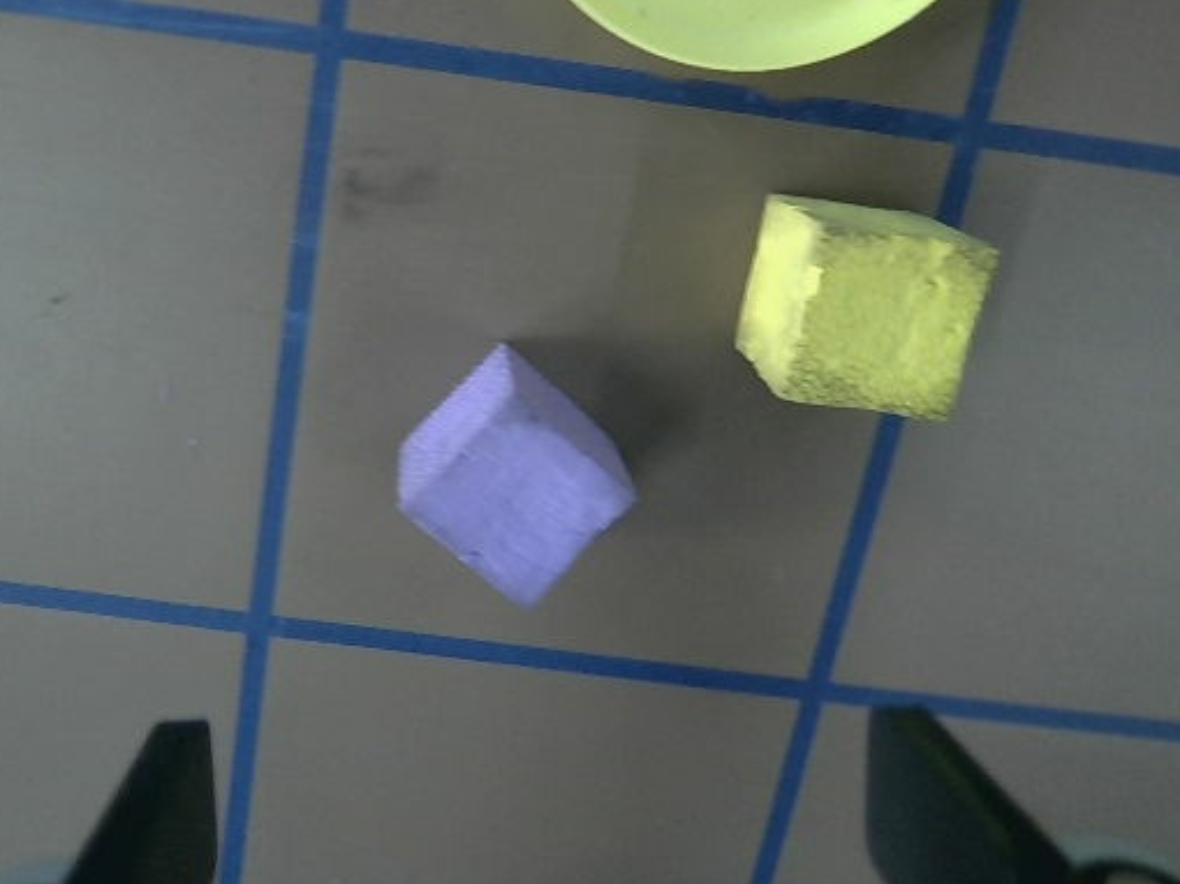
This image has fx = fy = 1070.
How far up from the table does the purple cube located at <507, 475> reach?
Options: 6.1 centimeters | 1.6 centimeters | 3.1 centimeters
6.1 centimeters
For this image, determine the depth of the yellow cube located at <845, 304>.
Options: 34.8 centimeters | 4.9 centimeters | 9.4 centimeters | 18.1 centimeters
34.8 centimeters
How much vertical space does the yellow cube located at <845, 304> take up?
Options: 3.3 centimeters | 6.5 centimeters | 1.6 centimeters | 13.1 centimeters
6.5 centimeters
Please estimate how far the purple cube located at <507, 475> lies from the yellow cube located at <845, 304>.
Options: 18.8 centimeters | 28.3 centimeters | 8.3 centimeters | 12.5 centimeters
12.5 centimeters
